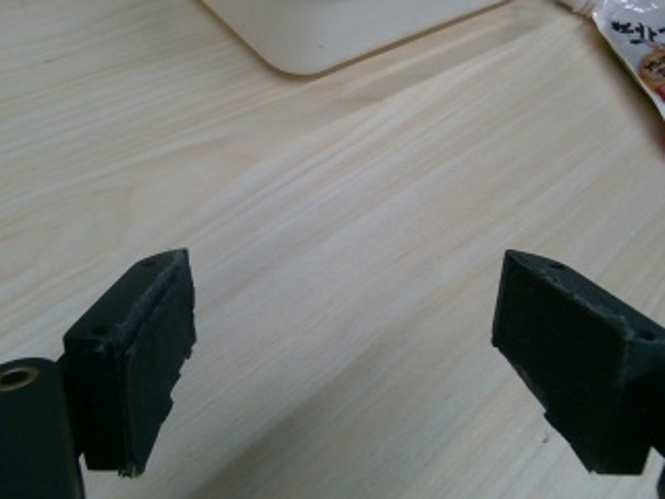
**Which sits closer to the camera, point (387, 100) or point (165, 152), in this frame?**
That's point (165, 152).

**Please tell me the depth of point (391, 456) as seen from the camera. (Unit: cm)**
About 14.4 cm from the camera.

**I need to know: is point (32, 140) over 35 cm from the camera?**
No.

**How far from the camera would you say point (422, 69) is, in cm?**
25.7 cm, roughly.

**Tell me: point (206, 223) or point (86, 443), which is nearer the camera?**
It looks like point (86, 443) is nearer.

